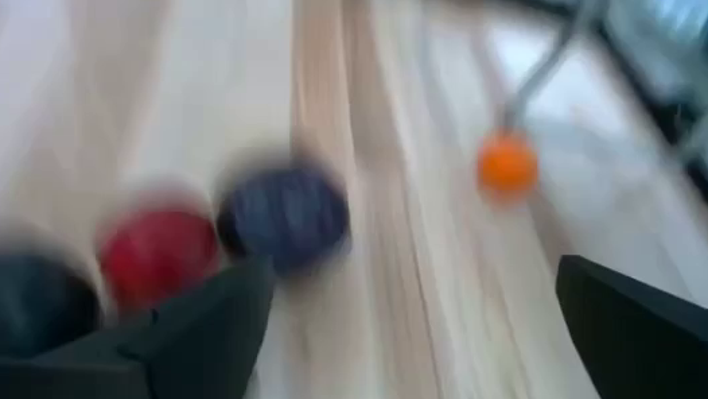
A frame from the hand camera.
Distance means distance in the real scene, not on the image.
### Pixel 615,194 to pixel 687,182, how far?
approximately 4.7 inches

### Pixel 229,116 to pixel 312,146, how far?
approximately 2.2 inches

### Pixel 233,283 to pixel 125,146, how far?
approximately 7.6 inches

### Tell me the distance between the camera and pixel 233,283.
approximately 3.4 inches

